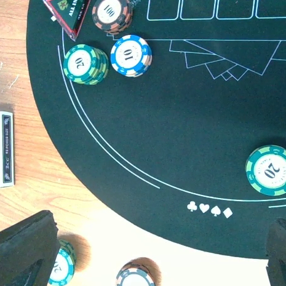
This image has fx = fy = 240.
Input: How far into the scene is the black mat at column 210, row 113, counting from the camera? (in millimeters)
Output: 224 mm.
Input: How far into the scene is the green chip at column 272, row 170, counting from the camera? (in millimeters)
Output: 187 mm.
Input: How far into the scene is the desk at column 13, row 76, counting from the camera? (in millimeters)
Output: 311 mm.
Input: How far into the scene is the blue-white chip at column 131, row 55, counting from the camera? (in millimeters)
Output: 239 mm.
